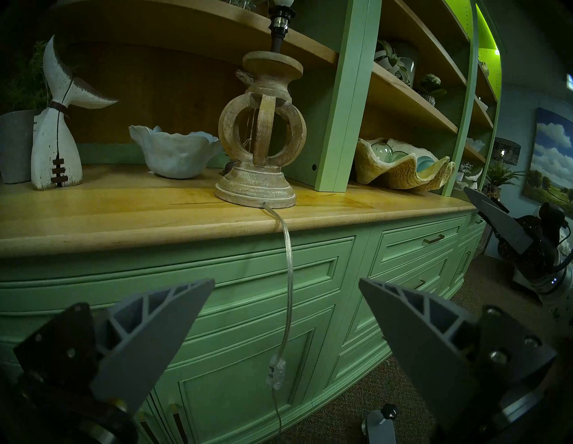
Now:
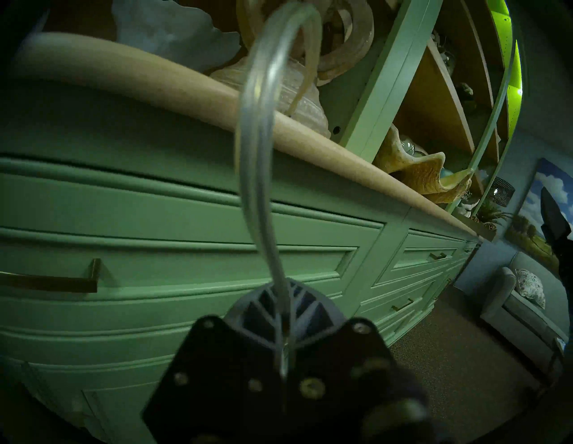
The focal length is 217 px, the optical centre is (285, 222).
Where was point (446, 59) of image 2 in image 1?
[400, 67]
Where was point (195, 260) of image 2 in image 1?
[235, 288]
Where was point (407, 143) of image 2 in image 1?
[385, 149]
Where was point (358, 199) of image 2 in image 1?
[323, 230]
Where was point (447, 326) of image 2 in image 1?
[480, 296]
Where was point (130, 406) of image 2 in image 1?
[208, 391]
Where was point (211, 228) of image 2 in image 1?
[239, 272]
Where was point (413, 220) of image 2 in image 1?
[382, 224]
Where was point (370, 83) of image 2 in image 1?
[327, 132]
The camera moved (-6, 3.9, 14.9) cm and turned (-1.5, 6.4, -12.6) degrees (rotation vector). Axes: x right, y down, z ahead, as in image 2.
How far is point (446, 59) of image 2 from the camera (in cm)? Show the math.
Same point in image 1: (400, 67)
Lens distortion: too large to triangulate
Depth by eye ≈ 50.6 cm
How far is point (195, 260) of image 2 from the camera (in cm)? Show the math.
Same point in image 1: (235, 288)
Lens distortion: small
With the camera's turn undone = (235, 288) rotated by (1.5, -6.4, 12.6) degrees = (196, 269)
Disparity in y = 269 - 260 = 9 px, too small to triangulate
Depth by eye ≈ 16.6 cm
